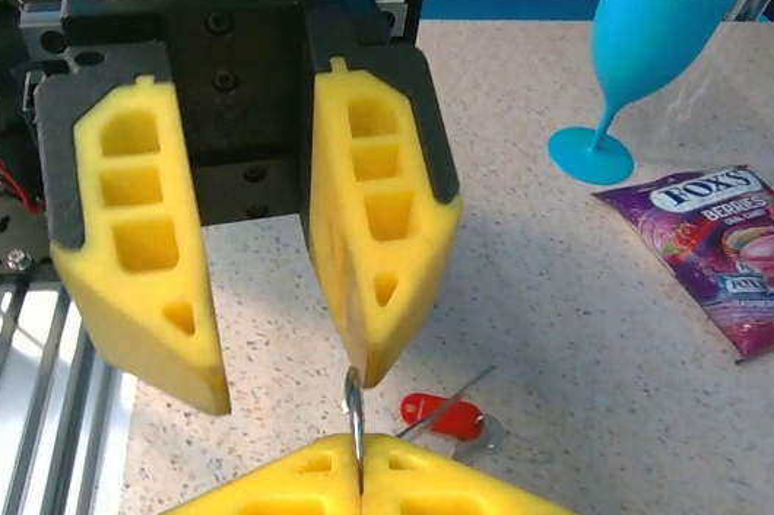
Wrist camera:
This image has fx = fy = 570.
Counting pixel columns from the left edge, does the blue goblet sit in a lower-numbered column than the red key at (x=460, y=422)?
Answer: no
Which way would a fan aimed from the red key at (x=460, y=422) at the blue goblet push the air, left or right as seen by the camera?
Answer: right
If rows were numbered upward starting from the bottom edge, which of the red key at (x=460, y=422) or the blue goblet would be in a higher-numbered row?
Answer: the blue goblet
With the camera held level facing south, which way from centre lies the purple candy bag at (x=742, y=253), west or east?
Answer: west
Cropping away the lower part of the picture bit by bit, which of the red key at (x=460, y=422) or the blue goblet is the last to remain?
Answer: the blue goblet
